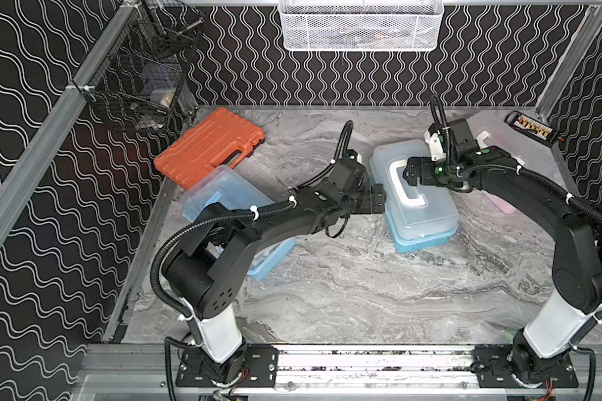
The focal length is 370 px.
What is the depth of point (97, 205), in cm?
80.5
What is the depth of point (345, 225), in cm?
81.7
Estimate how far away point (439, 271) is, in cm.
88.6
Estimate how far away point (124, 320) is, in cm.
84.9
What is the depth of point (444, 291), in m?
0.856
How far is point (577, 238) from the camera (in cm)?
47.3
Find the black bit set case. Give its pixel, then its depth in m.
(526, 124), 1.156 m
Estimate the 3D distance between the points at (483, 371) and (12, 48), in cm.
103.1
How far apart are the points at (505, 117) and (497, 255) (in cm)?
48.2
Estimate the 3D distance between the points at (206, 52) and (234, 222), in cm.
75.6
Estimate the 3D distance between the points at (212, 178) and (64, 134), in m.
0.326
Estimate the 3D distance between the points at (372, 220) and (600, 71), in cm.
72.9
